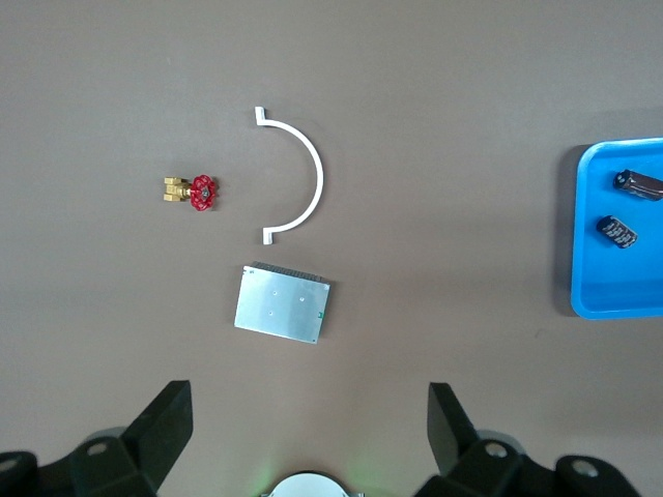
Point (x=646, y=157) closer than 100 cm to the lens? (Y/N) Y
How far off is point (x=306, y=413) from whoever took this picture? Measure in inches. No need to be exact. 27 in
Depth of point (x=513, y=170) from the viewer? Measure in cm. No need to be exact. 59 cm
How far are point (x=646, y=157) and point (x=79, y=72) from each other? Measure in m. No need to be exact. 0.84 m
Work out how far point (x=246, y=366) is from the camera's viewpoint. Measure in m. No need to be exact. 0.67 m
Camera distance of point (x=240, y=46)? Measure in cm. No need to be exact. 57 cm
